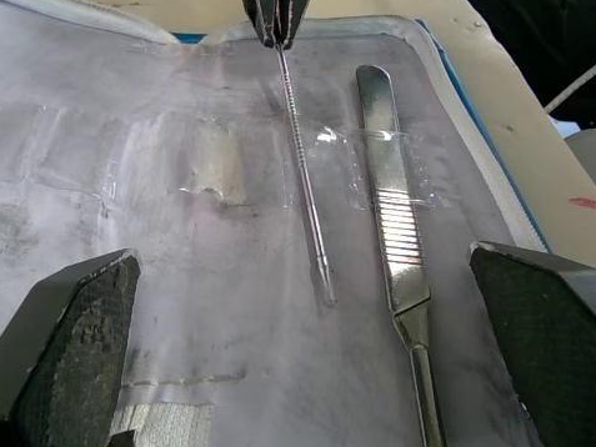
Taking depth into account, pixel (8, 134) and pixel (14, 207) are 2.9 centimetres apart.
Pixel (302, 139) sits 13.6 centimetres from the camera.
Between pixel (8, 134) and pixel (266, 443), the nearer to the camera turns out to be pixel (266, 443).
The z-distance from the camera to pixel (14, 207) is 10.6 centimetres.
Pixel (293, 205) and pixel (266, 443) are 5.5 centimetres apart.
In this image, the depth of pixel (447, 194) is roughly 12.3 centimetres.
